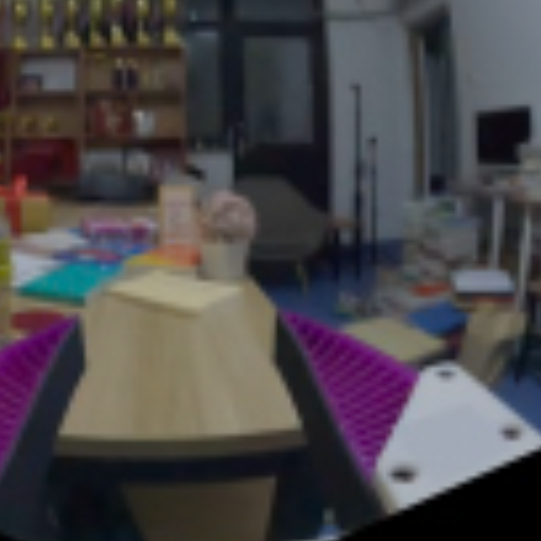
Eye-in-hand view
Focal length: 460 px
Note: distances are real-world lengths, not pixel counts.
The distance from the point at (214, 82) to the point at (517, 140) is 2.53 m.
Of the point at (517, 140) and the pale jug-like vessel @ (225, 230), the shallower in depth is the pale jug-like vessel @ (225, 230).
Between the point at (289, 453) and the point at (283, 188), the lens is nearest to the point at (289, 453).
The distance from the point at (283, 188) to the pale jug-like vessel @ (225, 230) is 2.68 m.
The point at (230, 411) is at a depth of 0.44 m.
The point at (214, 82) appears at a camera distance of 3.71 m.
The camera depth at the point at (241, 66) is 3.73 m.
